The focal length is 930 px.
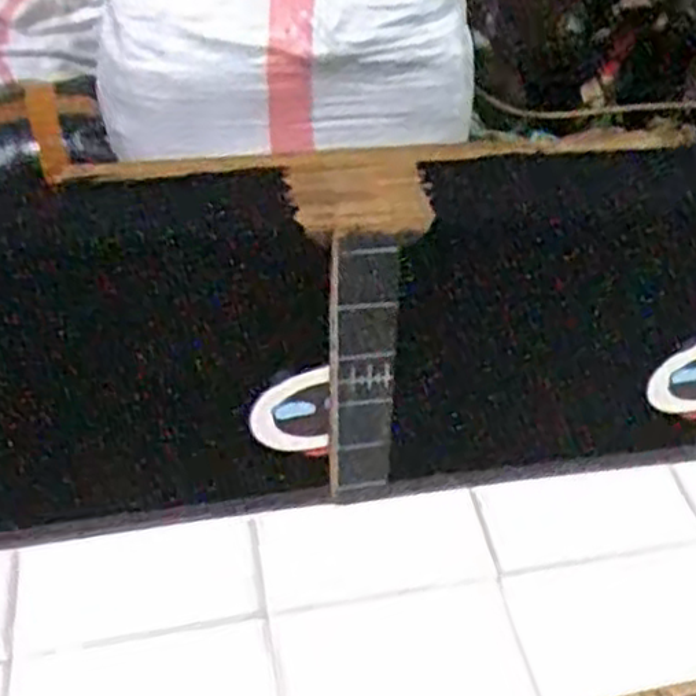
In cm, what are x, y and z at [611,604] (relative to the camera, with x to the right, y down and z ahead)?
(45.8, 44.5, 161.7)

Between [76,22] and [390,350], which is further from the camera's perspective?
[76,22]

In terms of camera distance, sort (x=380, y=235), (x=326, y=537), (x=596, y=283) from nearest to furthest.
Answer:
(x=380, y=235)
(x=596, y=283)
(x=326, y=537)

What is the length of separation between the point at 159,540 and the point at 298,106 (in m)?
0.791

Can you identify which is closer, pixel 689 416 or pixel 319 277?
pixel 319 277

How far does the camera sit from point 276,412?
1.575 meters

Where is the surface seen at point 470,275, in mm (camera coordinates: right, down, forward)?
(195, -116, 1470)

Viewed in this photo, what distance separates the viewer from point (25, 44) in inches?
67.74

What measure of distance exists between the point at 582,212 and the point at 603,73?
2.115 feet

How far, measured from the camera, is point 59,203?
1.462 meters

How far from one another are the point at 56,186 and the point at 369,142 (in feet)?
1.668

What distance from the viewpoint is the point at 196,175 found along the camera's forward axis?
1454 millimetres

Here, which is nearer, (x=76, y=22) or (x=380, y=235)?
(x=380, y=235)

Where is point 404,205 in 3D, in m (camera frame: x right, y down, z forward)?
(0.086, -0.217, 1.396)

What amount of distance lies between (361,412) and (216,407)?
0.251 meters

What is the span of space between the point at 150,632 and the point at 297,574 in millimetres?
259

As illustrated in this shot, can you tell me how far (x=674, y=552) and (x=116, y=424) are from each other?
1.018 metres

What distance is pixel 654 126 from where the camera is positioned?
193.3 cm

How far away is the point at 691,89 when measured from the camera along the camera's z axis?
6.417ft

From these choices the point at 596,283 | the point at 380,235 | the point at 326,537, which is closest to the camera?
the point at 380,235

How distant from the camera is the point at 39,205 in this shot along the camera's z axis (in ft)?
4.770

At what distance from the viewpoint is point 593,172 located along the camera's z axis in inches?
53.95

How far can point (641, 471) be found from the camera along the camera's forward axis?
1809mm
